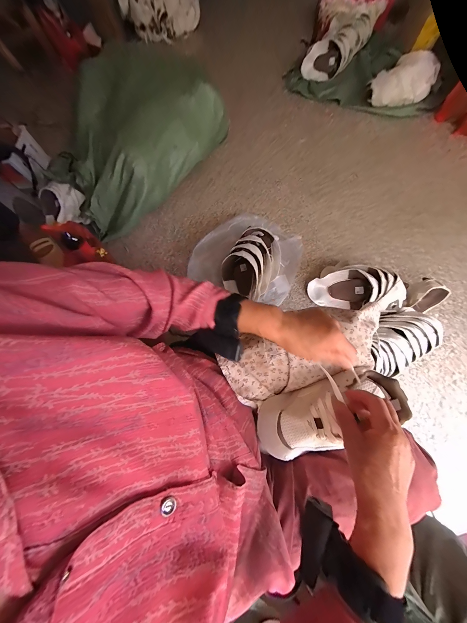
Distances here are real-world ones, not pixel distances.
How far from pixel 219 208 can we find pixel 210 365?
82.3cm

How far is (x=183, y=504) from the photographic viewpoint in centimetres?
17.5

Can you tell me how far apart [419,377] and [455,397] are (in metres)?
0.121

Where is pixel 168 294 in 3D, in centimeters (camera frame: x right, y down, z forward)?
(-9.1, -2.4, 29.2)

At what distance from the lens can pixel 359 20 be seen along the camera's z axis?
1.126m

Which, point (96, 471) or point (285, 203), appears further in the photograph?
point (285, 203)

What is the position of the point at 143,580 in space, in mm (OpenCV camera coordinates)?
(-64, 190, 147)

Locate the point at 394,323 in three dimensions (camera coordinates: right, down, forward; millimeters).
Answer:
(520, 37, 673)

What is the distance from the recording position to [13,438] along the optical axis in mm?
126

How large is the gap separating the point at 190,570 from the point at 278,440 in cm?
19.6

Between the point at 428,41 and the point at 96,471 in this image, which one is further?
the point at 428,41

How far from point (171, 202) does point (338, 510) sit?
1086 mm

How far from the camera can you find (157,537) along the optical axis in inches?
6.38

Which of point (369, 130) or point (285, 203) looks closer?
point (285, 203)

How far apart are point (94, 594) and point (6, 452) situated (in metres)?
0.100

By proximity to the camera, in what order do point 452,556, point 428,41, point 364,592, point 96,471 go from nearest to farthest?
point 96,471, point 364,592, point 452,556, point 428,41

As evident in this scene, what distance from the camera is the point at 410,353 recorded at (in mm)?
648

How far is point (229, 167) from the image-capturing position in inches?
39.67

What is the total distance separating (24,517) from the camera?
0.368 feet

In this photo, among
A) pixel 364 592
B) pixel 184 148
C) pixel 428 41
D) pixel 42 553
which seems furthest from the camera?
pixel 428 41

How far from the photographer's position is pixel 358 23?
1.126m

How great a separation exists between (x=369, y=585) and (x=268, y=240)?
83.4 cm

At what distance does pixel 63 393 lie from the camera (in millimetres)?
160
